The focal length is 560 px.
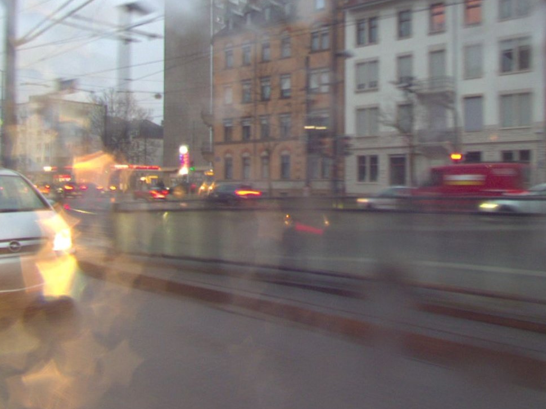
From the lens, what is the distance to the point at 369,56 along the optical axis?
4224 centimetres

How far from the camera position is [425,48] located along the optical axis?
3919 cm

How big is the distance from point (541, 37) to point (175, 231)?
33.4 meters

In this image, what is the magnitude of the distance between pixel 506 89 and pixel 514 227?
76.0 feet

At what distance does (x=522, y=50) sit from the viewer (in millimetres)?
35016

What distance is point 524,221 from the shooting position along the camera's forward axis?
56.2ft

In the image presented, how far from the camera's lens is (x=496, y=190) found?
67.5ft

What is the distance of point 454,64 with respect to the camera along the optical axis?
124 feet

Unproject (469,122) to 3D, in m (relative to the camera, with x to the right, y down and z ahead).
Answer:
(13.32, -5.42, 37.20)

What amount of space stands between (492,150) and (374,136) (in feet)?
30.3

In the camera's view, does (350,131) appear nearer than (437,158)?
No

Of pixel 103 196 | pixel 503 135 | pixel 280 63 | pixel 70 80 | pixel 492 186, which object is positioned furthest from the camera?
pixel 103 196

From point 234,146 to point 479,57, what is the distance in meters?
23.8

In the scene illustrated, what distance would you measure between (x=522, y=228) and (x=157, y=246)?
33.2 feet

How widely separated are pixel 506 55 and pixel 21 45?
102 ft

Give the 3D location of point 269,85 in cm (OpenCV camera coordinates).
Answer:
(-24, -1022, 4907)

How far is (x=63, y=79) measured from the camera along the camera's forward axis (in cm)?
1183

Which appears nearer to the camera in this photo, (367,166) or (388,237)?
(388,237)

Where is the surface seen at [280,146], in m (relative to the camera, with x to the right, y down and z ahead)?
(0.73, -4.94, 48.45)

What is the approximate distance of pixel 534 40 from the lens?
34.3m

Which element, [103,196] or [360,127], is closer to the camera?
[360,127]

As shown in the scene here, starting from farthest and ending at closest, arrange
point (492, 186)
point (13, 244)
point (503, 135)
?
1. point (503, 135)
2. point (492, 186)
3. point (13, 244)

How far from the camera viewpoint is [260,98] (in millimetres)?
50019
